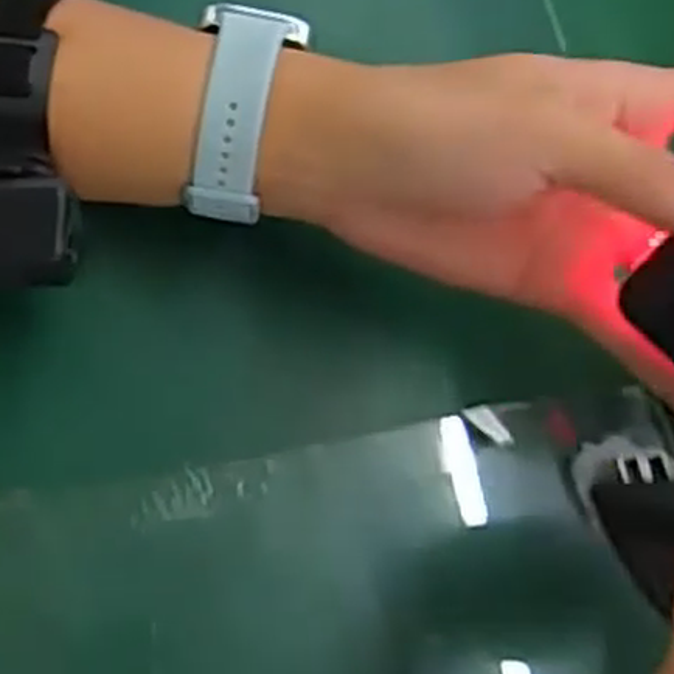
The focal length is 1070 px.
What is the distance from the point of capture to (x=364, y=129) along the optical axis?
1.097 ft

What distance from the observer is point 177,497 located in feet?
1.234

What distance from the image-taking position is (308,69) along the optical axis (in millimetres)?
348

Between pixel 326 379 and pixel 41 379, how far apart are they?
0.373 ft

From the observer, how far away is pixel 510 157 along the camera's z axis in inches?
12.58

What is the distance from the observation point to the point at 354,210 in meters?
0.352

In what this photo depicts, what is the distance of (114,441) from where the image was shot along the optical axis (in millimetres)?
423

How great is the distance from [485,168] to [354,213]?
0.049 m

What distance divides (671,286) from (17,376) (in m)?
0.235

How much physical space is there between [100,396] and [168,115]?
12.5 cm

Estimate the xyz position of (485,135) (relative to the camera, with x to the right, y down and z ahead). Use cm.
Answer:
(4.2, -5.9, 31.9)

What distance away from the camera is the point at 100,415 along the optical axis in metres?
0.421

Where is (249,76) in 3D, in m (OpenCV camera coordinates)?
(-0.028, -0.085, 0.343)

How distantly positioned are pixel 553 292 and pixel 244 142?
10.9 cm

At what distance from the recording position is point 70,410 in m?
0.418

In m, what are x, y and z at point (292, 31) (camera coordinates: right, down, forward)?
(-0.014, -0.103, 0.356)

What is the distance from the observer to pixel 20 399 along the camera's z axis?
1.349ft

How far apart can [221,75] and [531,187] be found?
0.339 ft
